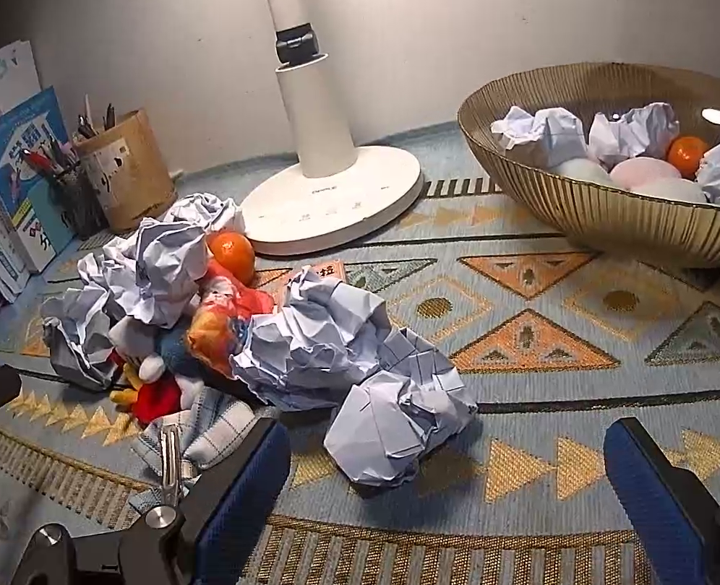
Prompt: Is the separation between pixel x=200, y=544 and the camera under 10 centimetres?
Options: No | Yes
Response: Yes

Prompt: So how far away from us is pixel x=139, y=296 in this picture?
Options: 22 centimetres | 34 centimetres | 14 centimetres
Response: 22 centimetres

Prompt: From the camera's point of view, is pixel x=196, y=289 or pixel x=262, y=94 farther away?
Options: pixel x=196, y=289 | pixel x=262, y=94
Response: pixel x=262, y=94

